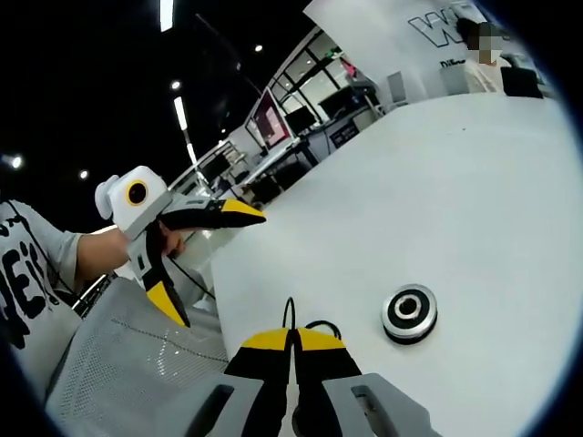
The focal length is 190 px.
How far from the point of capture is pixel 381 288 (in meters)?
0.157

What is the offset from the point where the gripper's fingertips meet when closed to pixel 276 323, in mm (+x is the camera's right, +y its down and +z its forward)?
(-22, 40, 74)

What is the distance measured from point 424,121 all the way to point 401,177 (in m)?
0.362

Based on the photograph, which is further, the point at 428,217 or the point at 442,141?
the point at 442,141

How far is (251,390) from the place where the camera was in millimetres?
45

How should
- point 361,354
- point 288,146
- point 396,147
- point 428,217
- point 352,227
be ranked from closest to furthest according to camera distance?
1. point 361,354
2. point 428,217
3. point 352,227
4. point 396,147
5. point 288,146

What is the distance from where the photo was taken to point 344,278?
0.638 ft

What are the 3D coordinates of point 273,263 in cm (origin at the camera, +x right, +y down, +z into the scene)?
(-3.1, 5.0, 30.6)

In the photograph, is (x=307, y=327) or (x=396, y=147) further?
(x=396, y=147)

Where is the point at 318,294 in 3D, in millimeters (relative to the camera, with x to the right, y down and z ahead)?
(27, 67, 199)

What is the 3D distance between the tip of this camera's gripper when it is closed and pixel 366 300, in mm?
70

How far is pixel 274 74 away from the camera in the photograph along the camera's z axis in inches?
117.39

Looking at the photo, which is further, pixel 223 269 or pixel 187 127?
pixel 187 127

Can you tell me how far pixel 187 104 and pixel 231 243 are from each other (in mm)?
3324

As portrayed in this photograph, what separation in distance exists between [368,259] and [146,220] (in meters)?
0.254

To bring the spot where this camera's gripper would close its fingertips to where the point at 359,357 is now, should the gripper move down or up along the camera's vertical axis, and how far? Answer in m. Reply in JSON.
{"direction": "down", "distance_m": 0.034}

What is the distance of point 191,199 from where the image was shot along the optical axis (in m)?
0.206

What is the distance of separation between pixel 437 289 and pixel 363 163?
37.1 cm

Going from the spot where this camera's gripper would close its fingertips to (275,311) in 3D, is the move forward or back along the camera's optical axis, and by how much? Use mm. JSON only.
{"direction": "forward", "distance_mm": 91}

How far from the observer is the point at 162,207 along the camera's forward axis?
7.58 inches

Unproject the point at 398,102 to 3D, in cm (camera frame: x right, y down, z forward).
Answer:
(116.3, -143.5, 152.6)

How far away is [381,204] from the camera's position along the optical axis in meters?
0.254

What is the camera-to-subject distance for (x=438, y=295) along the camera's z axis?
11.4 cm

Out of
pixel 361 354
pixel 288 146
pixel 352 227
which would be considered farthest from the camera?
pixel 288 146

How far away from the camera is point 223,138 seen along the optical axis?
4469 mm

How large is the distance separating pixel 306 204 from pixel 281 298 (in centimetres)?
24.4

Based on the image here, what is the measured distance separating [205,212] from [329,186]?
1.010ft
